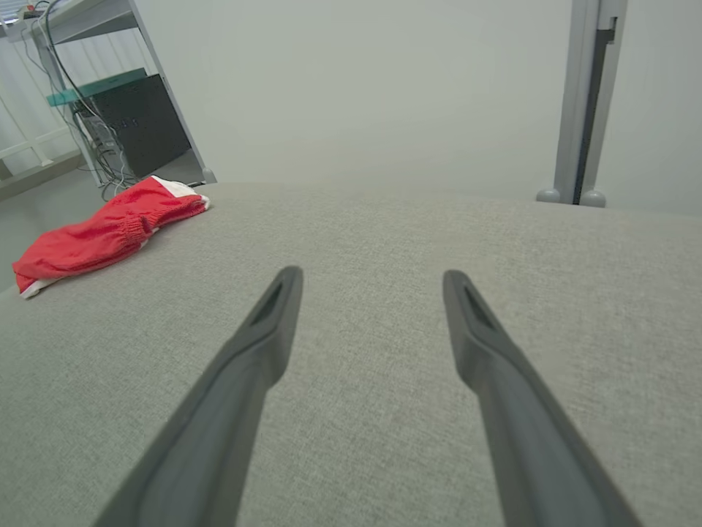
Work out how far the garment @ column 108, row 231 is from the camera's viewpoint. (Unit: centimeters) Digits only.
Answer: 41.3
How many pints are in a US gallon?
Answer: There are 8 pints in a US gallon.
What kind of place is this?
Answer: An indoor workspace with partitions
What's farther from the viewpoint: point column 39, row 131 or point column 63, row 273?
Answer: point column 39, row 131
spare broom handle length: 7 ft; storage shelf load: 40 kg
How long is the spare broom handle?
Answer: 7 ft
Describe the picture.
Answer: A gripper's two grey fingers reach over a mostly bare grey surface, with a crumpled red and white cloth item on the left and pale panels behind.
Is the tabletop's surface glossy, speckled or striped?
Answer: Speckled
Checking: how far is point column 1, row 24 from my camera right now (centimeters)? Digits only.
Answer: 226.4
Point column 632, row 227 and point column 412, row 501: which of them is farther from the lens?
Answer: point column 632, row 227
